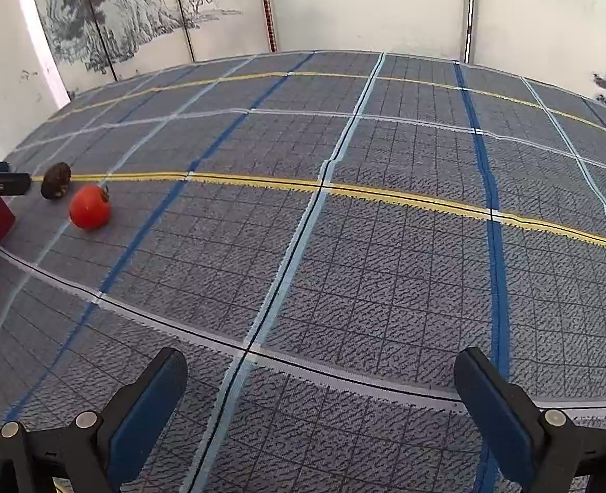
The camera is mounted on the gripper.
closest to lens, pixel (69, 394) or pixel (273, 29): Pixel (69, 394).
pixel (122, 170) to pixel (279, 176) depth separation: 47 millimeters.
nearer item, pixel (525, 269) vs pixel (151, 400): Pixel (151, 400).
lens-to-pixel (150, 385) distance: 83 millimeters.
